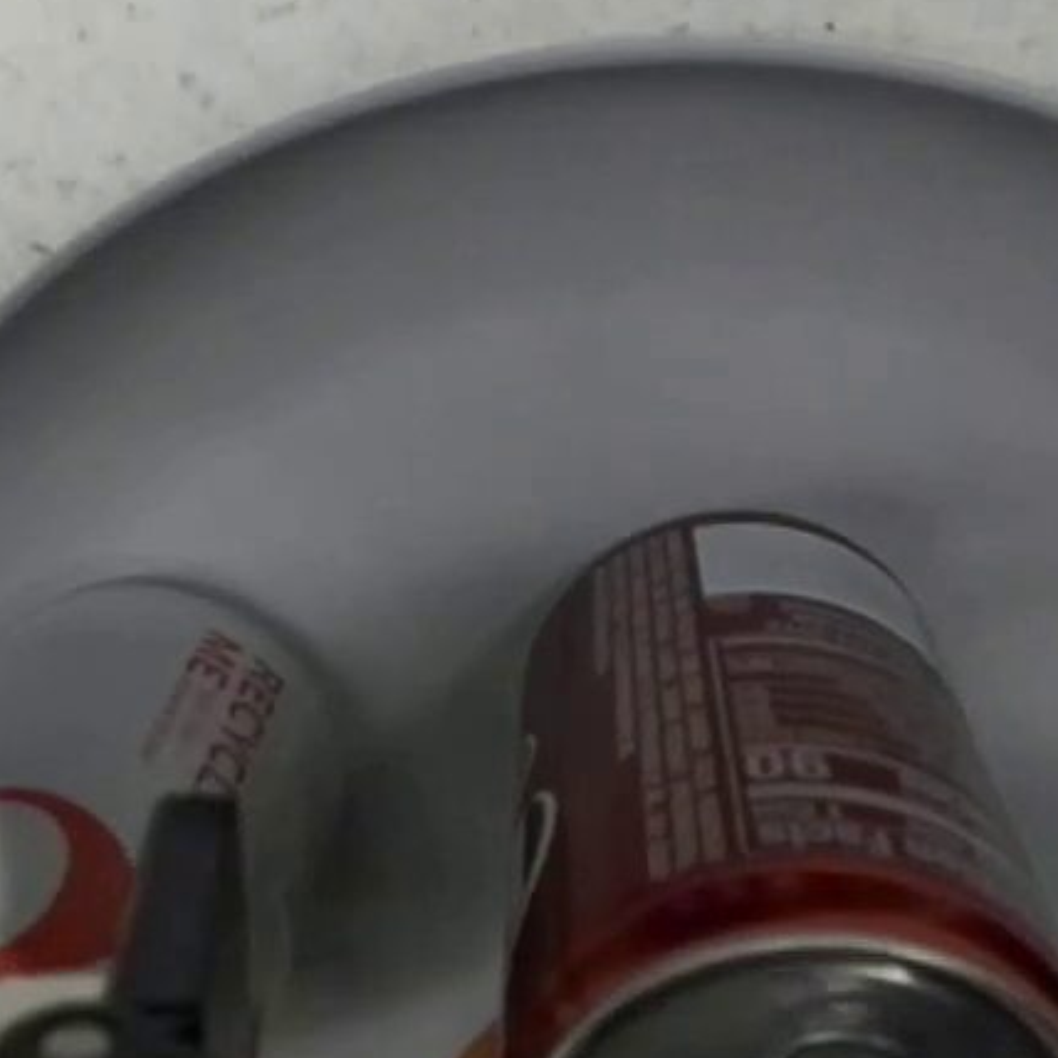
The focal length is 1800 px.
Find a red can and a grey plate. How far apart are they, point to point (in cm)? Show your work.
Red can: at (807, 1054), depth ≈ 15.8 cm
Grey plate: at (587, 295), depth ≈ 23.3 cm
Difference in the image plane ≈ 8.2 cm
Depth difference = 23.3 - 15.8 = 7.5 cm
Straight-line distance = √(difference in the image plane² + depth difference²) = √(8.2² + 7.5²) = 11.1 cm
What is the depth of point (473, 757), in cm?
26.7
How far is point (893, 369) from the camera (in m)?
0.233
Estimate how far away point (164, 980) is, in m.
0.125
